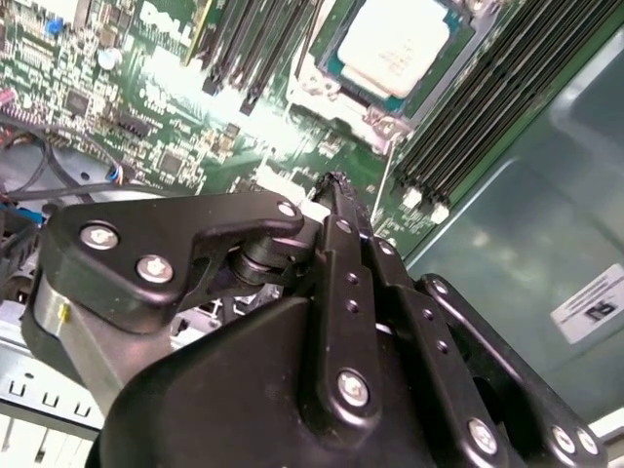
Under 0.4 m from the camera, the green motherboard at (146, 107)? True or false?
true
Compute the norm of the vector from the cpu at (394, 43) to the green motherboard at (146, 107). Answer in meters.
0.138
Estimate the real-world distance between the spot at (596, 256) and the spot at (554, 416). Answer in meters.
0.089
Camera distance of the spot at (145, 78)? Answer in meters.
0.208
How far is the spot at (560, 357) away from the spot at (145, 78)? Answer in meters.
0.233
From the camera, how far is the cpu at (394, 43)? Answer in meters.
0.187
